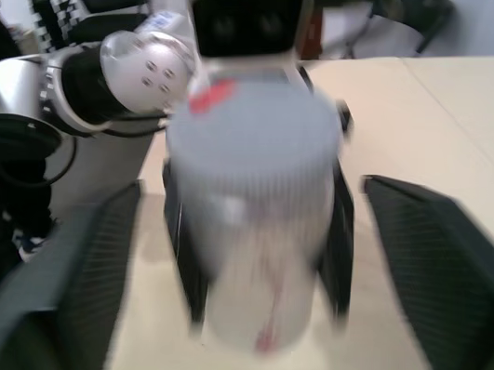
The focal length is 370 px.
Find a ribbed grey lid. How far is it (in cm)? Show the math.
Location: (265, 139)
Endpoints: (168, 144), (340, 125)
Span in pixels = √((340 − 168)² + (144 − 125)²) = 173 px
Actual span ≈ 4.2 cm
Distance = focal length × actual span ÷ span in pixels = 370 × 4.2 ÷ 173 = 9.0 cm
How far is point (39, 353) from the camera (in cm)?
6.0
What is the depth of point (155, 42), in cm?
22.4
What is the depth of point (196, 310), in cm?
10.3
